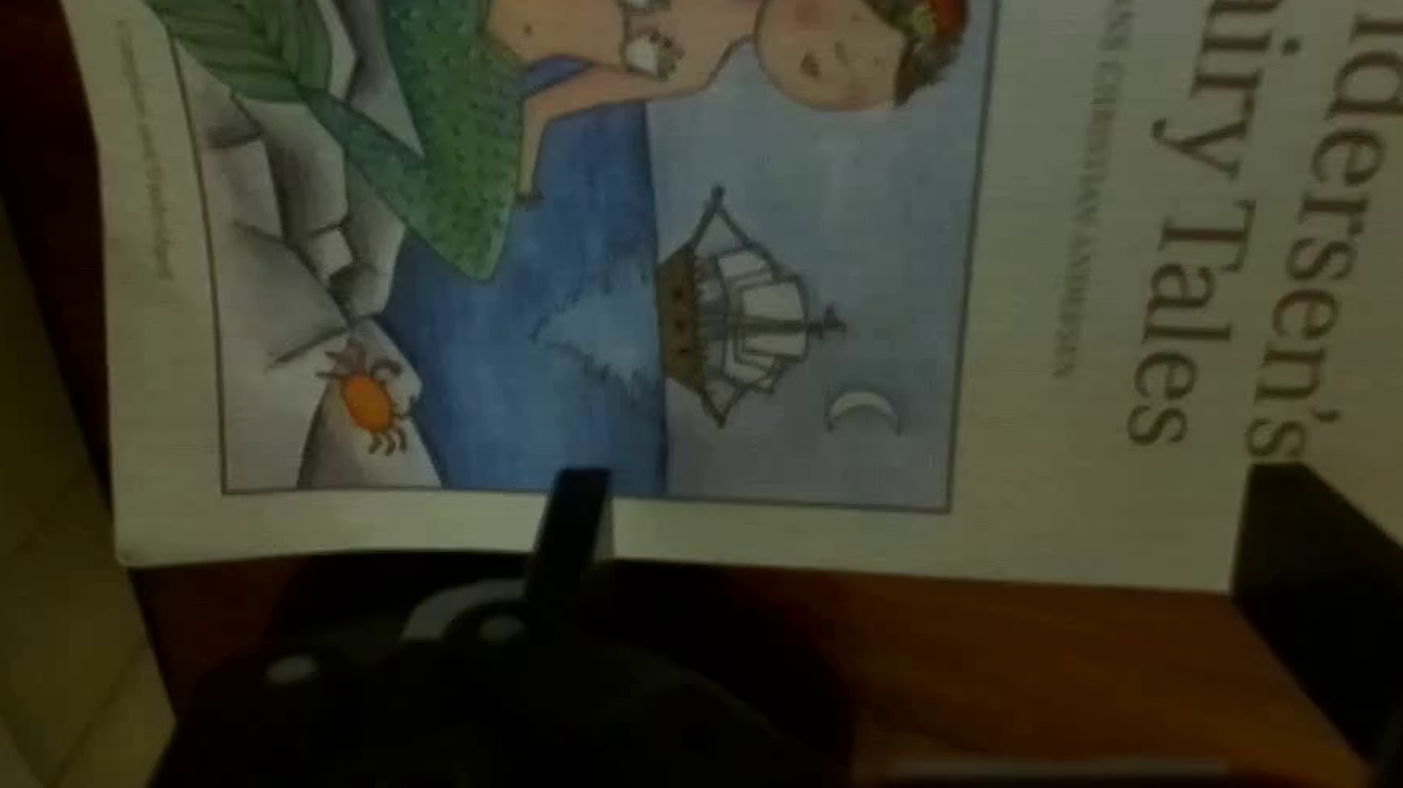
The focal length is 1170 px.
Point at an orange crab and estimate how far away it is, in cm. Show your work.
Position in the image: (363, 378)
Edge pixels: (346, 347), (407, 444)
Span in pixels = √((407 - 346)² + (444 - 347)²) = 115 px
Physical span ≈ 1.8 cm
Distance from the camera = focal length × physical span / span in pixels = 1170 × 1.8 / 115 = 18.3 cm
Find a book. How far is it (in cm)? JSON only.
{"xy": [894, 158], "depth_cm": 15.7}
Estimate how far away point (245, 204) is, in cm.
17.8
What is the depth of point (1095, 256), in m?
0.160
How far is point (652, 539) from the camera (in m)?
0.190
